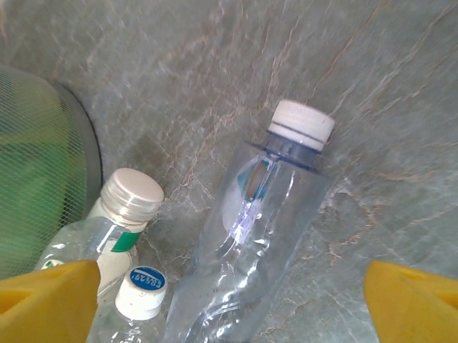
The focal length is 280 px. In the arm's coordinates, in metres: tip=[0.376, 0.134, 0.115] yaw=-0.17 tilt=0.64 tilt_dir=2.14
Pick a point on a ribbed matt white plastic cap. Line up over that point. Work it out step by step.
Ribbed matt white plastic cap: pixel (296, 121)
Where the gripper would land: (279, 240)
Gap right in the image ≈ 0.008 m
Gap up in the image ≈ 0.059 m
Image right, in the arm's axes = (cos(yaw), sin(yaw)) = (cos(-0.17), sin(-0.17)) = (0.986, -0.169)
Image up, in the arm's axes = (-sin(yaw), cos(yaw)) = (0.169, 0.986)
Move = gap right × image right + gap up × image up = 0.008 × (0.986, -0.169) + 0.059 × (0.169, 0.986) = (0.018, 0.057) m
Goal = tip + move = (0.376, 0.134) + (0.018, 0.057) = (0.394, 0.191) m
Length of the move = √(0.018² + 0.057²) = 0.060 m
Lined up before moving (within 0.02 m)? 0.060 ≥ 0.02, so no
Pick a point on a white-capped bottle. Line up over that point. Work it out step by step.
White-capped bottle: pixel (105, 237)
Where the gripper would land: (279, 240)
Gap right in the image ≈ -0.125 m
Gap up in the image ≈ -0.011 m
Image right, in the arm's axes = (cos(yaw), sin(yaw)) = (cos(-0.17), sin(-0.17)) = (0.986, -0.169)
Image up, in the arm's axes = (-sin(yaw), cos(yaw)) = (0.169, 0.986)
Move = gap right × image right + gap up × image up = -0.125 × (0.986, -0.169) + (-0.011) × (0.169, 0.986) = (-0.125, 0.010) m
Goal = tip + move = (0.376, 0.134) + (-0.125, 0.010) = (0.251, 0.144) m
Length of the move = √((-0.125)² + 0.010²) = 0.125 m
Lined up before moving (within 0.02 m)? 0.125 ≥ 0.02, so no
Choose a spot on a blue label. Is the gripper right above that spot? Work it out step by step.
Blue label: pixel (145, 278)
Where the gripper would land: (279, 240)
Gap right in the image ≈ -0.096 m
Gap up in the image ≈ -0.038 m
Image right, in the arm's axes = (cos(yaw), sin(yaw)) = (cos(-0.17), sin(-0.17)) = (0.986, -0.169)
Image up, in the arm's axes = (-sin(yaw), cos(yaw)) = (0.169, 0.986)
Move = gap right × image right + gap up × image up = -0.096 × (0.986, -0.169) + (-0.038) × (0.169, 0.986) = (-0.101, -0.021) m
Goal = tip + move = (0.376, 0.134) + (-0.101, -0.021) = (0.275, 0.113) m
Length of the move = √((-0.101)² + (-0.021)²) = 0.103 m
Lined up (within 0.02 m)? 0.103 ≥ 0.02, so no
